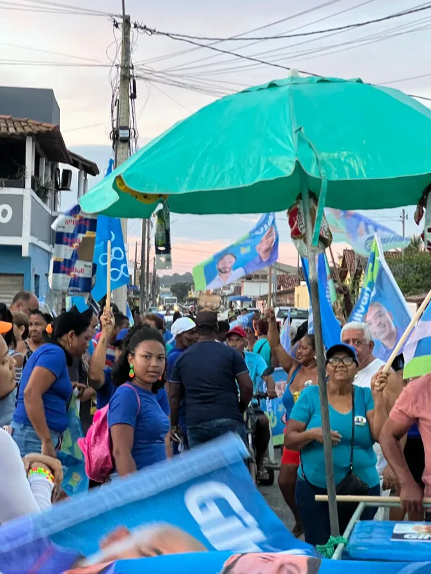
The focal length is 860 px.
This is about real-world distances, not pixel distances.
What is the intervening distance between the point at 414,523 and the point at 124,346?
2.28 m

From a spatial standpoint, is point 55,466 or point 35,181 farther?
point 35,181

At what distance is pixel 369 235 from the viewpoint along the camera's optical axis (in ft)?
37.4

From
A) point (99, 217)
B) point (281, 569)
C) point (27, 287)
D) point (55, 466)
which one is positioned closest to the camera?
point (281, 569)

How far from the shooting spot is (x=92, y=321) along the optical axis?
6.63 m

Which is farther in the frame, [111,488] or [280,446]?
[280,446]

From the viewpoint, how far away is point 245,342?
490 inches

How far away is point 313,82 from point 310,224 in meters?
0.74

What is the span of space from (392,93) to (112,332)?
4.35 metres

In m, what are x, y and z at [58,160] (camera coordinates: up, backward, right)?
(4.33, -29.31, -5.36)

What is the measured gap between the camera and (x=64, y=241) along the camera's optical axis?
10017 millimetres

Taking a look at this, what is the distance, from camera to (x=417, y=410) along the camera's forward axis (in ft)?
15.6

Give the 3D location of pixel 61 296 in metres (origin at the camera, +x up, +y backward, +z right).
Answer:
(-0.25, -23.34, -4.18)

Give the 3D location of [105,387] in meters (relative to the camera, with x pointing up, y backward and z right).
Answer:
(-0.89, -7.62, -0.98)

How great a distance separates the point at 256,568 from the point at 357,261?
26.8 m

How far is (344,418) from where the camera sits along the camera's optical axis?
550 centimetres

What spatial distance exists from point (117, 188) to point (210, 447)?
7.92ft

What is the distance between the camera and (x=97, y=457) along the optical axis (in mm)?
5218

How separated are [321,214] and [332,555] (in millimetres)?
1691

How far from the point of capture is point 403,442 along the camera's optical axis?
5774mm

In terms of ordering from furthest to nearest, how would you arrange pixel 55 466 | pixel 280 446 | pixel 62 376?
1. pixel 280 446
2. pixel 62 376
3. pixel 55 466

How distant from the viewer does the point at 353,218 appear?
38.0ft

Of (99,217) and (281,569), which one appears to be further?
(99,217)
